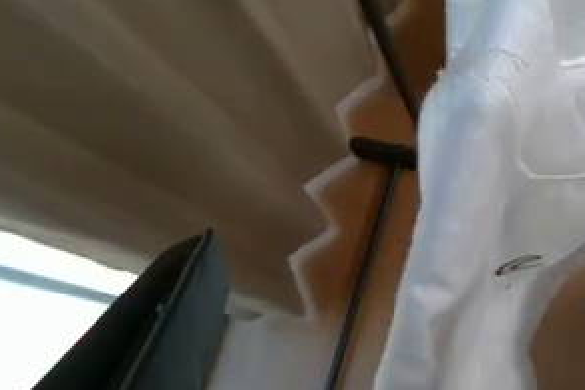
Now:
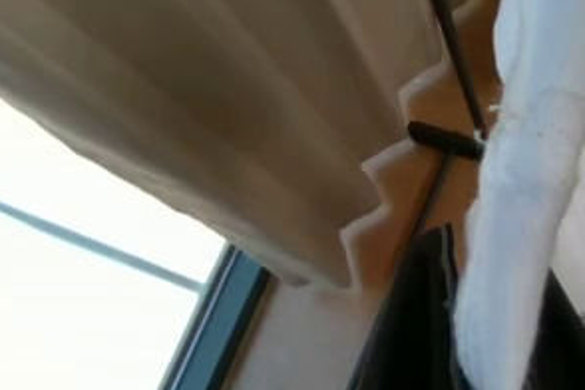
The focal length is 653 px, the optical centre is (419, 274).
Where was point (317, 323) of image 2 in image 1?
[275, 355]
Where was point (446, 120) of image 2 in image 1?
[389, 134]
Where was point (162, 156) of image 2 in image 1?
[94, 220]
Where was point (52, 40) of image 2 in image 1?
out of view
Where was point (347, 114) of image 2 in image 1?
[285, 138]
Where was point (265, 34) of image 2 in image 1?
[192, 70]
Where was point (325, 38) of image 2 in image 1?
[256, 66]
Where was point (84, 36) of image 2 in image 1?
out of view
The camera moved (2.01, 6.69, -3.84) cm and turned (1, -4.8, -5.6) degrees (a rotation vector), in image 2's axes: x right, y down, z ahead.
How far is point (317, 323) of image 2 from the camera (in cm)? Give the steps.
In image 1: (275, 355)
Lens distortion: small
Without the rotation = (275, 355) rotated by (-1, 4.8, 5.6) degrees = (324, 354)
Disparity in y = 354 - 323 = 31 px
Pixels from centre = 354 - 274 = 80 px
Depth = (focal length · move down - pixels from centre · move ahead) / disparity = (653 · 6.69 - 80 · (-3.84)) / 31 = (4368.57 - (-307.2)) / 31 = 4675.77 / 31 = 150.8 cm
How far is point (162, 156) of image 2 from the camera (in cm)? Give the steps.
In image 1: (94, 220)
Lens distortion: small
Without the rotation = (94, 220) rotated by (-1, 4.8, 5.6) degrees = (166, 206)
Disparity in y = 206 - 156 = 50 px
Pixels from centre = 206 - 274 = -68 px
Depth = (focal length · move down - pixels from centre · move ahead) / disparity = (653 · 6.69 - (-68) · (-3.84)) / 50 = (4368.57 - 261.12) / 50 = 4107.45 / 50 = 82.1 cm
